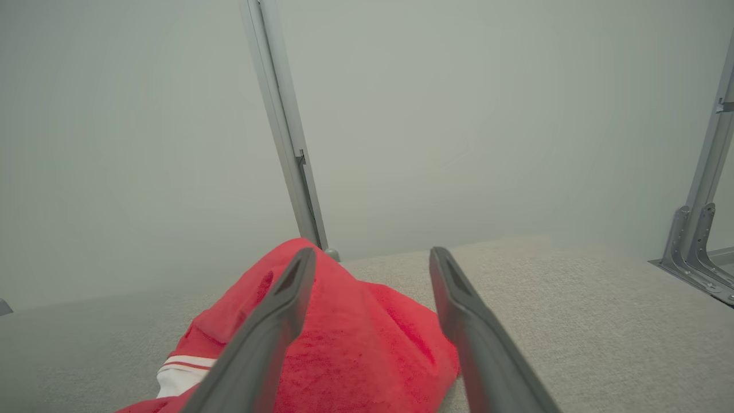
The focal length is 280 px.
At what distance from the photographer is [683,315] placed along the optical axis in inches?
9.82

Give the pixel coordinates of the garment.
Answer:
[349, 339]

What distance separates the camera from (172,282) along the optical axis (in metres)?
0.776

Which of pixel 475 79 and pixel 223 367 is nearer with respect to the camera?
pixel 223 367

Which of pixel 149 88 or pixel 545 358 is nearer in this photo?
pixel 545 358

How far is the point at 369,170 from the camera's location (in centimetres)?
67.5

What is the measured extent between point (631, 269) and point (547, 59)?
1.628 feet

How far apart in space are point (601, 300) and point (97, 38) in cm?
95.8

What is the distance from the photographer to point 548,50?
58.3 cm

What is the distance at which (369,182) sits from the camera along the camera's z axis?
0.687 m

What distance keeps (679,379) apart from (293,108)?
691 millimetres

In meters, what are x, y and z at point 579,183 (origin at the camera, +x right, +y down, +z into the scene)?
(0.528, -0.115, 0.695)

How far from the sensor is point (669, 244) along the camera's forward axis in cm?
76.0

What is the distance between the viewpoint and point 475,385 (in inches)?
2.61

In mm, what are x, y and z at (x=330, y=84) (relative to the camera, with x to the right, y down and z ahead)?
(-81, -311, 604)

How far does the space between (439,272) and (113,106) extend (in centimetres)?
82.6

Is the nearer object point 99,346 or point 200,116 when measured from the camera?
point 99,346

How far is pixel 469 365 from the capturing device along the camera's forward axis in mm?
70
